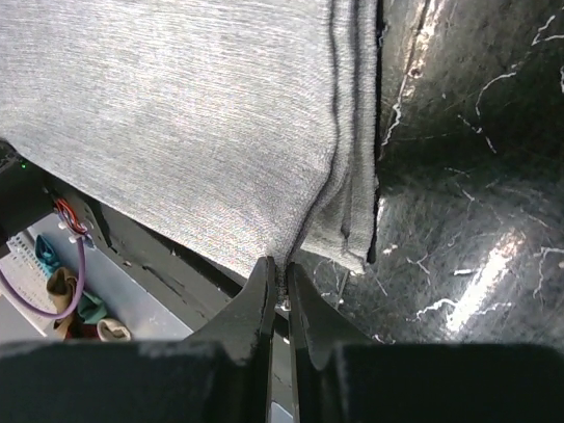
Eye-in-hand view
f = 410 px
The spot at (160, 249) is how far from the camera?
I'd estimate 33.1 cm.
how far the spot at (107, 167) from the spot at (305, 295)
approx 16.8 cm
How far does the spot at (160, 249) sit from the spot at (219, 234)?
That's roughly 16.3 cm.
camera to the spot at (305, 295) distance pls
About 10.5 cm from the camera.
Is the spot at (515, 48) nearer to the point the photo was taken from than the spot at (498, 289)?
yes
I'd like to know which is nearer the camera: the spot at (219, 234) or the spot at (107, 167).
The spot at (219, 234) is the nearer one.
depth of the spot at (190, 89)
Estimated at 16.7 cm.
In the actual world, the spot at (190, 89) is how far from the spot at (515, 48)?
About 11.8 cm apart.
